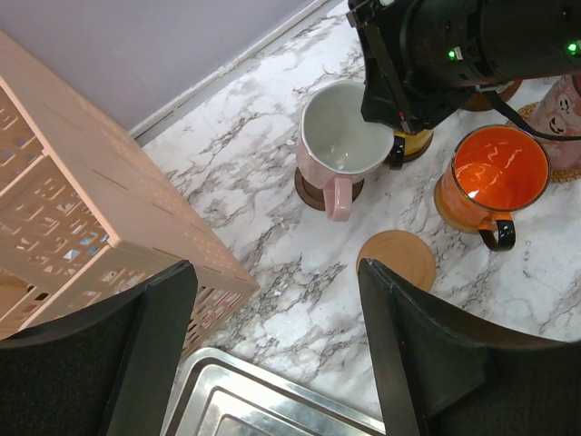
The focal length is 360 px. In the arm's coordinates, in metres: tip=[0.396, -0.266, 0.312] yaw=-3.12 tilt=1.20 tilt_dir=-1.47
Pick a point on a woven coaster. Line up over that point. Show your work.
Woven coaster: at (559, 176)
Spot straight below the gripper: (334, 313)
Offset right in the image ≈ 0.268 m
Offset up in the image ≈ 0.147 m
Image right, in the arm's axes = (cos(yaw), sin(yaw)) = (cos(-3.12), sin(-3.12)) = (-1.000, -0.022)
Image up, in the arm's axes = (-sin(yaw), cos(yaw)) = (0.022, -1.000)
Move = offset right × image right + offset up × image up = 0.268 × (-1.000, -0.022) + 0.147 × (0.022, -1.000) = (-0.265, -0.153) m
Goal = tip + move = (0.396, -0.266) + (-0.265, -0.153) = (0.131, -0.419) m
Distance to move = √((-0.265)² + (-0.153)²) = 0.306 m
Already lined up (within 0.02 m)? 0.306 ≥ 0.02, so no
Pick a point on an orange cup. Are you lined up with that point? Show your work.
Orange cup: at (497, 173)
Spot straight below the gripper: (334, 313)
Offset right in the image ≈ 0.196 m
Offset up in the image ≈ 0.152 m
Image right, in the arm's axes = (cos(yaw), sin(yaw)) = (cos(-3.12), sin(-3.12)) = (-1.000, -0.022)
Image up, in the arm's axes = (-sin(yaw), cos(yaw)) = (0.022, -1.000)
Move = offset right × image right + offset up × image up = 0.196 × (-1.000, -0.022) + 0.152 × (0.022, -1.000) = (-0.193, -0.156) m
Goal = tip + move = (0.396, -0.266) + (-0.193, -0.156) = (0.203, -0.422) m
Distance to move = √((-0.193)² + (-0.156)²) = 0.248 m
Lined up (within 0.02 m)? 0.248 ≥ 0.02, so no
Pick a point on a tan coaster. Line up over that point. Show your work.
Tan coaster: at (400, 250)
Spot straight below the gripper: (334, 313)
Offset right in the image ≈ 0.083 m
Offset up in the image ≈ 0.070 m
Image right, in the arm's axes = (cos(yaw), sin(yaw)) = (cos(-3.12), sin(-3.12)) = (-1.000, -0.022)
Image up, in the arm's axes = (-sin(yaw), cos(yaw)) = (0.022, -1.000)
Move = offset right × image right + offset up × image up = 0.083 × (-1.000, -0.022) + 0.070 × (0.022, -1.000) = (-0.081, -0.072) m
Goal = tip + move = (0.396, -0.266) + (-0.081, -0.072) = (0.315, -0.338) m
Distance to move = √((-0.081)² + (-0.072)²) = 0.108 m
Already lined up (within 0.02 m)? 0.108 ≥ 0.02, so no
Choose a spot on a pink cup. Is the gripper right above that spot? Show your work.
Pink cup: at (341, 147)
Spot straight below the gripper: (334, 313)
Offset right in the image ≈ 0.023 m
Offset up in the image ≈ 0.153 m
Image right, in the arm's axes = (cos(yaw), sin(yaw)) = (cos(-3.12), sin(-3.12)) = (-1.000, -0.022)
Image up, in the arm's axes = (-sin(yaw), cos(yaw)) = (0.022, -1.000)
Move = offset right × image right + offset up × image up = 0.023 × (-1.000, -0.022) + 0.153 × (0.022, -1.000) = (-0.020, -0.154) m
Goal = tip + move = (0.396, -0.266) + (-0.020, -0.154) = (0.376, -0.420) m
Distance to move = √((-0.020)² + (-0.154)²) = 0.155 m
Lined up (within 0.02 m)? 0.155 ≥ 0.02, so no
